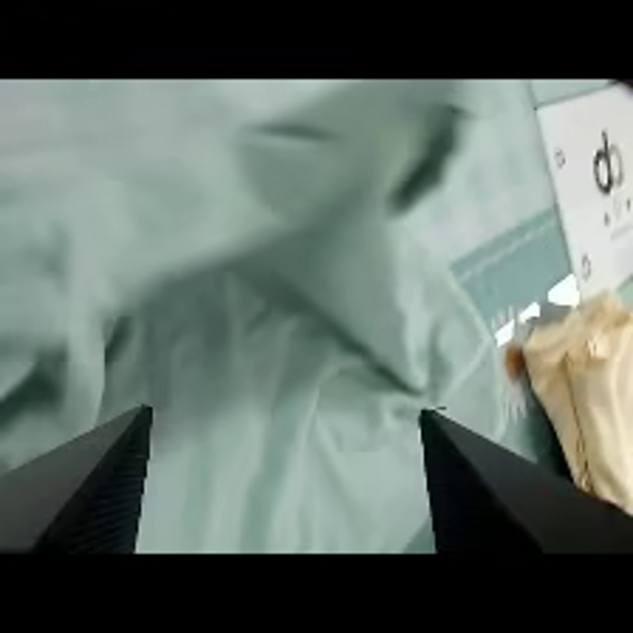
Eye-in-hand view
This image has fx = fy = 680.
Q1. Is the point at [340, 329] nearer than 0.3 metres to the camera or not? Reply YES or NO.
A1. NO

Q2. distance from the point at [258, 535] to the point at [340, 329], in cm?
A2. ~16.2 centimetres

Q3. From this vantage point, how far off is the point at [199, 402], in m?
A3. Roughly 0.416 metres from the viewpoint.

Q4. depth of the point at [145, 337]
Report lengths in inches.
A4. 15.5 inches or so.

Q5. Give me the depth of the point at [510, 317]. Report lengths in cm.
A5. 69.4 centimetres or so.

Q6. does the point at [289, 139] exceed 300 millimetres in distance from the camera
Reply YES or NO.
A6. YES

